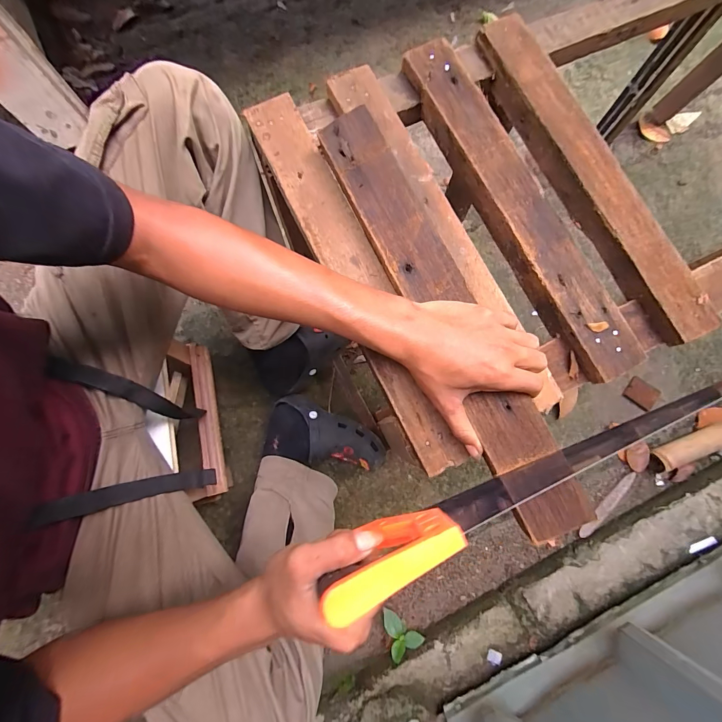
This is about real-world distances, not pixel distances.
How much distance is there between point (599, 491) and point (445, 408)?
2.257 feet

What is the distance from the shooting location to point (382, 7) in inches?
41.67

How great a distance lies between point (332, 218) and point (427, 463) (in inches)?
11.12

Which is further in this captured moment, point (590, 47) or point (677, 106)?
point (677, 106)

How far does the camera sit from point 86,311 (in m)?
0.41

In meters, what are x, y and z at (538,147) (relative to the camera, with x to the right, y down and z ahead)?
(0.223, -0.270, 0.443)

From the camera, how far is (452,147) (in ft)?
1.42

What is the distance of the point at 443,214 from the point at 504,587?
72.9 cm

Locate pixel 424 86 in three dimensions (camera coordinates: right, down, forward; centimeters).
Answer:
(7.9, -33.9, 43.5)

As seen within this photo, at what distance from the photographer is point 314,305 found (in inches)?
11.68

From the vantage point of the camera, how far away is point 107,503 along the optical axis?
1.352 ft

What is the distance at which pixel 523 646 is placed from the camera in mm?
644

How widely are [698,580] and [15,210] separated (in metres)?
1.00

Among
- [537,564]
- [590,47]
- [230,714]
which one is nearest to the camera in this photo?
[230,714]

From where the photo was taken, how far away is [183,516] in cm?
46.5

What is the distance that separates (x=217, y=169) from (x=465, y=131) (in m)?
0.30

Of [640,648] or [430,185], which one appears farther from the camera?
[640,648]

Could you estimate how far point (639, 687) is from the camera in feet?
1.56

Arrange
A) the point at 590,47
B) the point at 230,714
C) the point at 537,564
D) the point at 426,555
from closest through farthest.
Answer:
1. the point at 426,555
2. the point at 230,714
3. the point at 590,47
4. the point at 537,564

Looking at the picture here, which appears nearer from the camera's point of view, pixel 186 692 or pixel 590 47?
pixel 186 692

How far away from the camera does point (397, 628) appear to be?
68.1 centimetres

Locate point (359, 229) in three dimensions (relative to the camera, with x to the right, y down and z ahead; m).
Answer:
(-0.002, -0.146, 0.390)

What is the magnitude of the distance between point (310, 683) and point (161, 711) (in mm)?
167
